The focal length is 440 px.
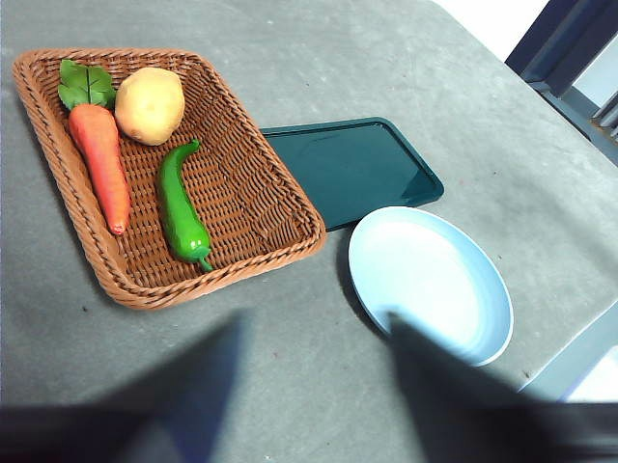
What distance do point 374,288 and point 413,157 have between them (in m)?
0.257

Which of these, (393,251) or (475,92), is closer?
(393,251)

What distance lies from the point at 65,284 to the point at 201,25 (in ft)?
1.536

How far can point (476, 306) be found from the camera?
0.502 m

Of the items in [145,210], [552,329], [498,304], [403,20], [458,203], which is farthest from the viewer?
[403,20]

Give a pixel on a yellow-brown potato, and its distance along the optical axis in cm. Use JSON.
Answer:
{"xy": [150, 105], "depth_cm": 42.5}

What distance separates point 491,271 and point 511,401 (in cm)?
47.1

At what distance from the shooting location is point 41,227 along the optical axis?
0.377 metres

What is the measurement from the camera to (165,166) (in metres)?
0.422

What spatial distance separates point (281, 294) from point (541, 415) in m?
0.372

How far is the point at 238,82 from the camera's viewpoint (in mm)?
607

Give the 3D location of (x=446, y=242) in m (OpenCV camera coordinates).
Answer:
(0.162, 0.013, 0.546)

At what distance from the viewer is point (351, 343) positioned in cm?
41.6

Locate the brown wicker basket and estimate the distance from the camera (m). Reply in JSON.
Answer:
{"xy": [280, 188], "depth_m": 0.430}

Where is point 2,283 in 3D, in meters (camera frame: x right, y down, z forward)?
(-0.240, 0.039, 0.336)

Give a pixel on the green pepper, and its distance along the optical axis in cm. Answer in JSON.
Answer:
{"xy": [179, 206], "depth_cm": 38.8}

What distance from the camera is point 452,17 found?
3.545ft

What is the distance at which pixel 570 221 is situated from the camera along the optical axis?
701mm

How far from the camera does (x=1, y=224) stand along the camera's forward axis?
36.6 cm

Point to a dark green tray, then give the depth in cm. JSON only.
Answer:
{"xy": [351, 169], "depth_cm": 57.3}

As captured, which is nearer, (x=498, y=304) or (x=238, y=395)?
(x=238, y=395)

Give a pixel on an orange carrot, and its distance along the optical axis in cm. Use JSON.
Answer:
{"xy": [99, 162], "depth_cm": 38.8}

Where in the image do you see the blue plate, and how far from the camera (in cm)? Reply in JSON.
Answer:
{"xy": [429, 280], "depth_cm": 50.2}
